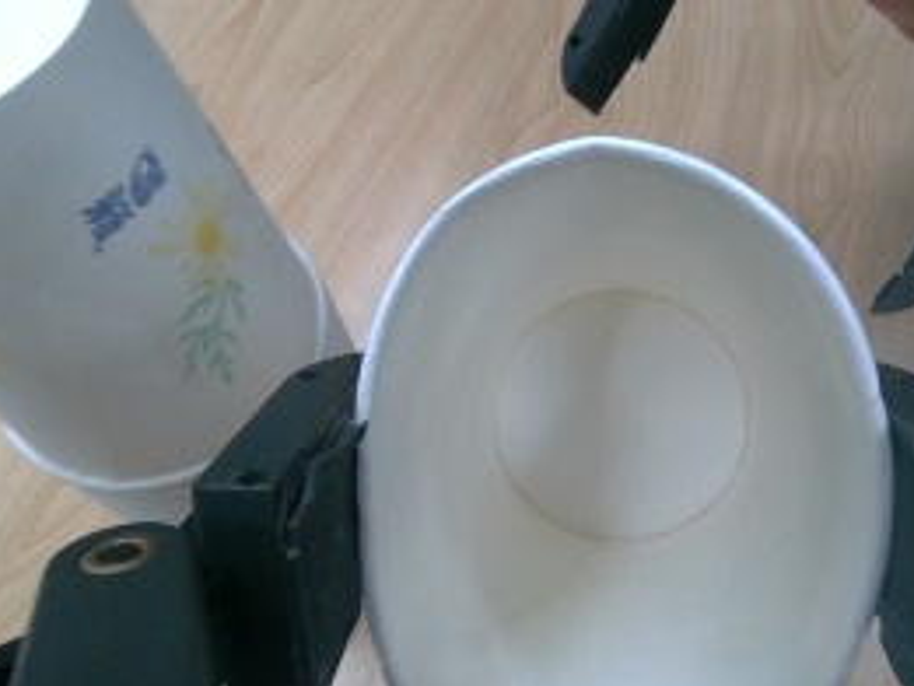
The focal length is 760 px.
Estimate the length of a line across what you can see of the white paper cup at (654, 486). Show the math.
True span ≈ 6.3 cm
Edge pixels: (362, 498), (887, 478)
Span in the image = √((887 - 362)² + (498 - 478)²) = 525 px
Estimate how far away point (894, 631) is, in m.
0.09
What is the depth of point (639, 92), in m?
0.34
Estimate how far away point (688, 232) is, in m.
0.10
